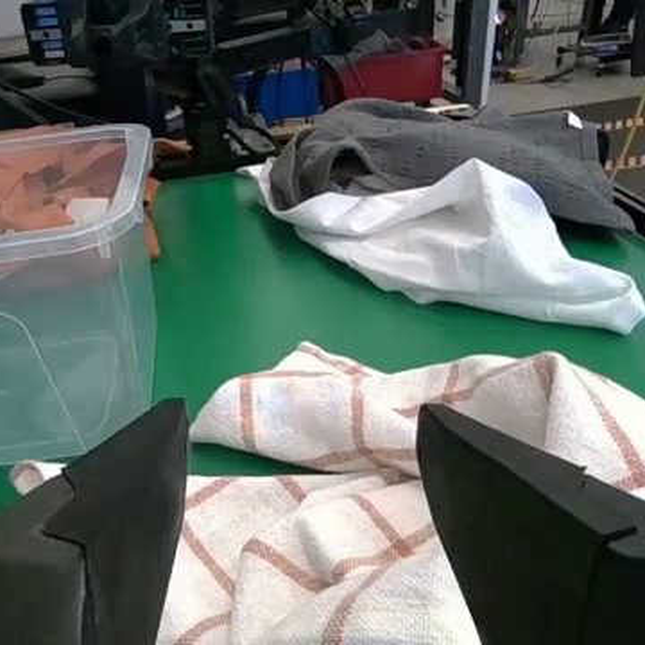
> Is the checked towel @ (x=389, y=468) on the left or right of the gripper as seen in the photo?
right
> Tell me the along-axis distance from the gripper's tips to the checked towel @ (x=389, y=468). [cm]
15.1
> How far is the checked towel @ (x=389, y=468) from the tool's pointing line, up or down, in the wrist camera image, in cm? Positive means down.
+11.3
